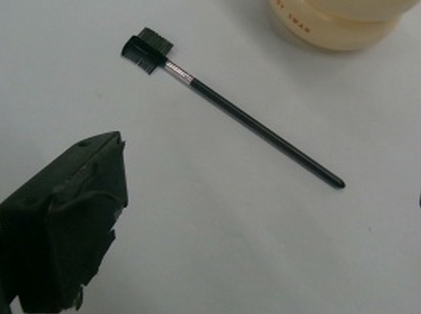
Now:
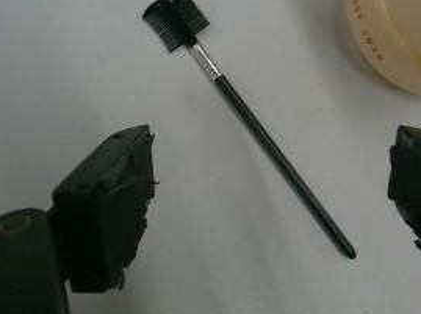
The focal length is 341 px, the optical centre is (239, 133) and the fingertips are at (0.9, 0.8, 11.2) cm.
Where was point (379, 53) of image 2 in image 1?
[305, 27]
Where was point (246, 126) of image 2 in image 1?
[225, 111]
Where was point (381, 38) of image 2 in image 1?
[302, 16]
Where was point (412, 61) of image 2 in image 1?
[334, 26]
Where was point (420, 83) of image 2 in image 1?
[347, 41]
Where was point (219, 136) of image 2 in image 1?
[206, 124]
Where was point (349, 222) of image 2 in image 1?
[331, 161]
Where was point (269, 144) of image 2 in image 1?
[248, 119]
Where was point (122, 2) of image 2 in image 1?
[103, 48]
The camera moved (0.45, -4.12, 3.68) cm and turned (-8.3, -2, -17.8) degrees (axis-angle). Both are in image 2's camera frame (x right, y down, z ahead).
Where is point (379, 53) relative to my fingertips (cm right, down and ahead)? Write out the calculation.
In image 1: (305, 27)
Lens distortion: small
Without the rotation = (305, 27) rotated by (8.3, 2, 17.8) degrees = (360, -1)
Shift in y = -1 - 53 = -54 px
Pixels from centre = -1 - 133 = -134 px
Depth = (focal length * move down - pixels from centre * move ahead) / shift = (341 * (-4.12) - (-134) * 3.68) / (-54) = (-1404.92 - (-493.12)) / (-54) = -911.8 / (-54) = 16.9 cm
Right of the camera = (x - centre x) * depth / focal length = (379 - 239) * 16.9 / 341 = 6.9 cm
Down from the camera = (y - centre y) * depth / focal length = (53 - 133) * 16.9 / 341 = -4.0 cm
From the fingertips = (right, down, depth) - fingertips = (6.9, -4.0, 16.9) - (0.9, 0.8, 11.2) = (6.0, -4.8, 5.7) cm
Between the fingers? no
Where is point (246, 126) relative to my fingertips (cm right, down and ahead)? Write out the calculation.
In image 1: (225, 111)
Lens distortion: small
Without the rotation = (225, 111) rotated by (8.3, 2, 17.8) degrees = (252, 60)
Shift in y = 60 - 126 = -66 px
Pixels from centre = 60 - 133 = -73 px
Depth = (focal length * move down - pixels from centre * move ahead) / shift = (341 * (-4.12) - (-73) * 3.68) / (-66) = (-1404.92 - (-268.64)) / (-66) = -1136.28 / (-66) = 17.2 cm
Right of the camera = (x - centre x) * depth / focal length = (246 - 239) * 17.2 / 341 = 0.4 cm
Down from the camera = (y - centre y) * depth / focal length = (126 - 133) * 17.2 / 341 = -0.4 cm
From the fingertips = (right, down, depth) - fingertips = (0.4, -0.4, 17.2) - (0.9, 0.8, 11.2) = (-0.5, -1.2, 6.0) cm
Between the fingers? no
